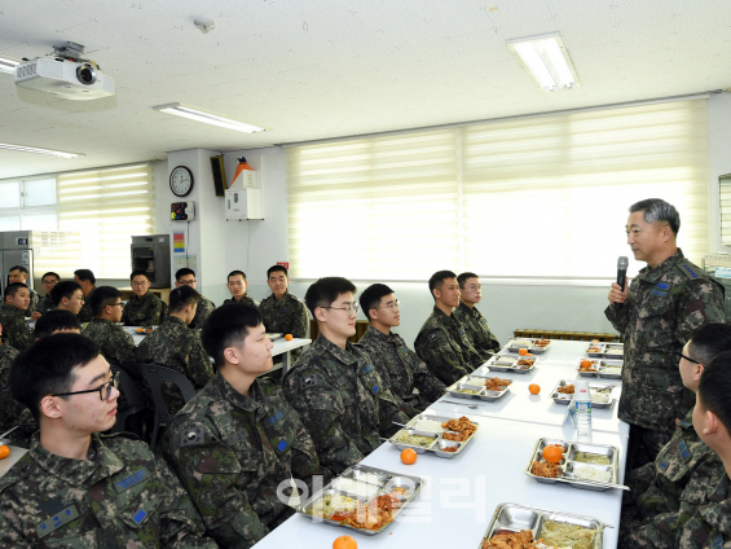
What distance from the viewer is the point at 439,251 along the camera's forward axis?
619 cm

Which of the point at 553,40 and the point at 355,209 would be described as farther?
the point at 355,209

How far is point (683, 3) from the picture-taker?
2.94 meters

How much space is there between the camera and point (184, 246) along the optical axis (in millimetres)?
7453

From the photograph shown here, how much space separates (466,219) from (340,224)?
172cm

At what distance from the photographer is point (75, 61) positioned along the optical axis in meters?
3.33

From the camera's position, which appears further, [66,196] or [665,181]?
[66,196]

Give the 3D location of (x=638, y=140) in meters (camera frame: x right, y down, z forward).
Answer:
(2.80, -1.37, 5.12)

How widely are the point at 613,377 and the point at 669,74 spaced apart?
2.78 metres

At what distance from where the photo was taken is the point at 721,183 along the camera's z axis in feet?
14.6

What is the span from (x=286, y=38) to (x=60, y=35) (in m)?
1.44

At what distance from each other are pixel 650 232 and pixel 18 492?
2.78 m

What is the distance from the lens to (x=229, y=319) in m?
2.07

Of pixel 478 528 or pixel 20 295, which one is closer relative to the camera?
pixel 478 528

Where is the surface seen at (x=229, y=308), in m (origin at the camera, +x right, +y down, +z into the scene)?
(-0.56, 0.14, 2.13)

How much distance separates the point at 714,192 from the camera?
4.81m

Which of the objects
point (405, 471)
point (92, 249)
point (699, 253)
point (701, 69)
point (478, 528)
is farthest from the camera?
point (92, 249)

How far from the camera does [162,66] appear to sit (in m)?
3.89

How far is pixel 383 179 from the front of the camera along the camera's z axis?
21.2ft

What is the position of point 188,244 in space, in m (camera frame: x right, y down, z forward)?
(-2.57, -0.44, 7.44)

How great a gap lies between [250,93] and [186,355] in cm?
242

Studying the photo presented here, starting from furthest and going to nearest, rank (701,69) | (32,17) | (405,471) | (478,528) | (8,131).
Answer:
(8,131) > (701,69) > (32,17) > (405,471) > (478,528)

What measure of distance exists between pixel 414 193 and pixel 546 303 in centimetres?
205
